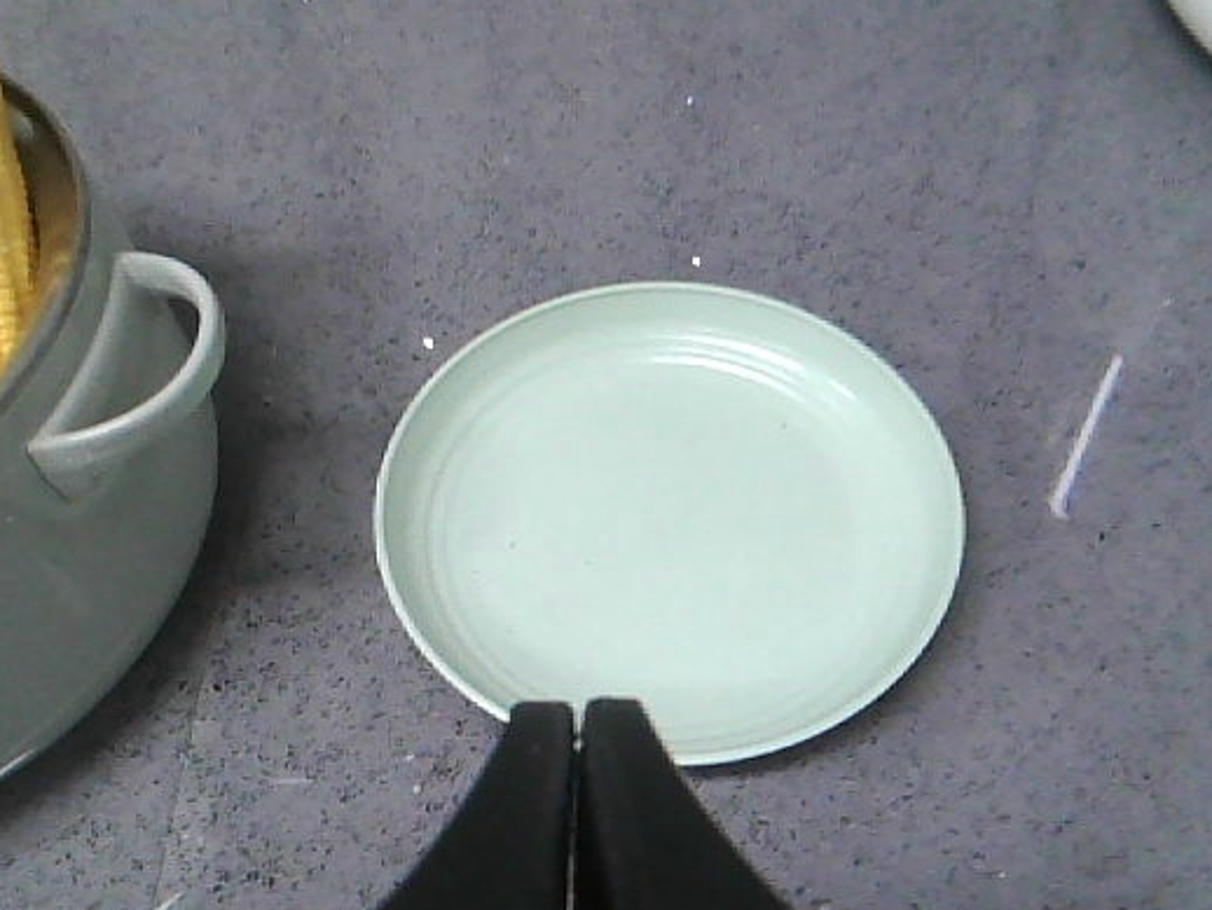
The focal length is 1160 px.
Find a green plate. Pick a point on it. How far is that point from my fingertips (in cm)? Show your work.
Where the fingertips would meet: at (585, 786), depth ≈ 12.0 cm
Green plate: at (665, 497), depth ≈ 41.6 cm
Forward = object depth - fingertip depth = 41.6 - 12.0 = 29.6 cm
Right of the fingertips ≈ 2.9 cm
Down from the fingertips ≈ -2.9 cm
Distance = sqrt(forward^2 + right^2 + down^2) = sqrt(29.6^2 + 2.9^2 + (-2.9)^2) = 29.9 cm
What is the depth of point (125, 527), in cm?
34.0
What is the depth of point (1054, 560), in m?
0.404
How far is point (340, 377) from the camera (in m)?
0.466
